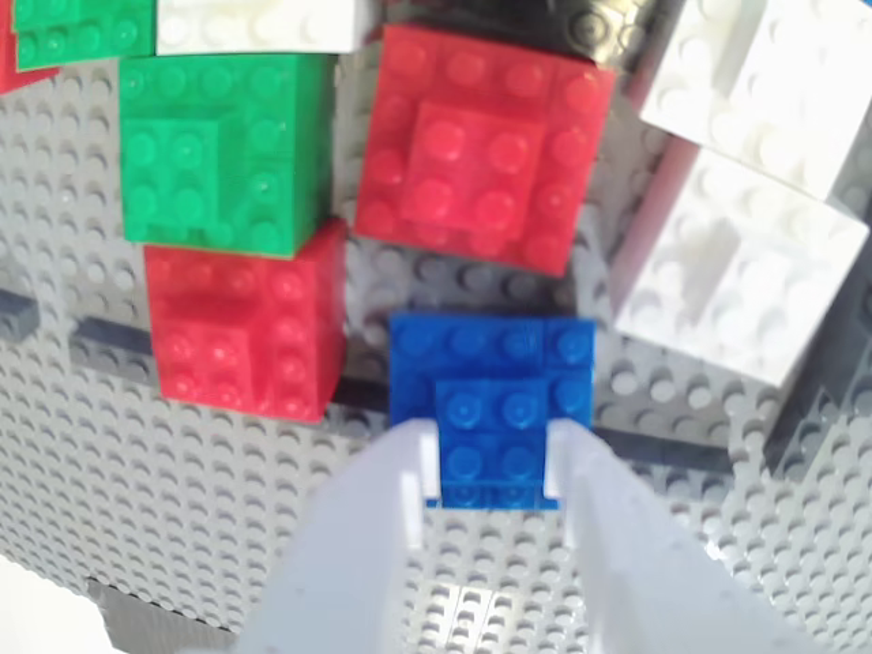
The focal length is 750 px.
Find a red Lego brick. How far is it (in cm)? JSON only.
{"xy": [485, 130], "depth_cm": 9.3}
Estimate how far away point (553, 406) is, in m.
0.12
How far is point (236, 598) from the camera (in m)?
0.18
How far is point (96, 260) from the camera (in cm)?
14.1
